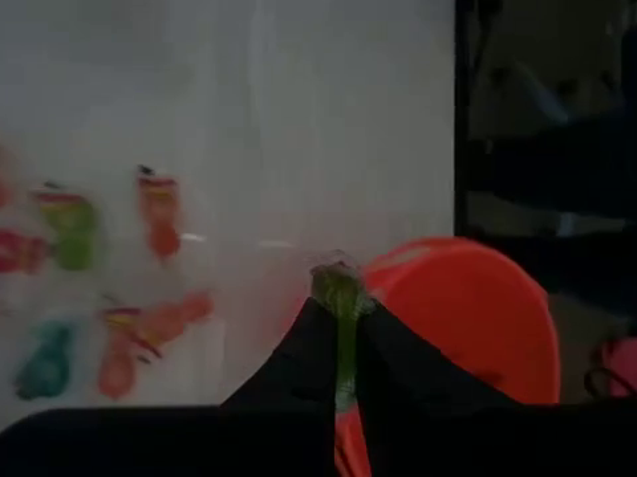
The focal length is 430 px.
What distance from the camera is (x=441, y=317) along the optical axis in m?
0.257

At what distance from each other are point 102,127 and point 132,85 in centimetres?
3.3

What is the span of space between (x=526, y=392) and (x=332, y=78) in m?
0.251

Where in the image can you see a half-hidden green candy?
(339, 298)

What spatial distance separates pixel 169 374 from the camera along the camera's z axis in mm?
268

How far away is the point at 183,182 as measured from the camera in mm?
278

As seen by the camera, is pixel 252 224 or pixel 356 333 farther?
pixel 252 224

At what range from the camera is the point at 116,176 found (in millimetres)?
260

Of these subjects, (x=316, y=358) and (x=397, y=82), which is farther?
(x=397, y=82)

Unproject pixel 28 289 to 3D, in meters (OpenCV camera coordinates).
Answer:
(-0.165, 0.029, 0.237)

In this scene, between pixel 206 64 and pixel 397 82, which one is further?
pixel 397 82

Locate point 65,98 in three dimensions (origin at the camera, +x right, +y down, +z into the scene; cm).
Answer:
(-15.0, -8.3, 25.0)

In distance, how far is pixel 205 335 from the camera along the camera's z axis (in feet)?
0.916

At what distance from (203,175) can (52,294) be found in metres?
0.115

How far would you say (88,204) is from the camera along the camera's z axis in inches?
9.92

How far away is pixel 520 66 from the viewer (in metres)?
1.691

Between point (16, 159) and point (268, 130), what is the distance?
0.509 ft

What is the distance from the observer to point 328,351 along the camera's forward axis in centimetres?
7.3
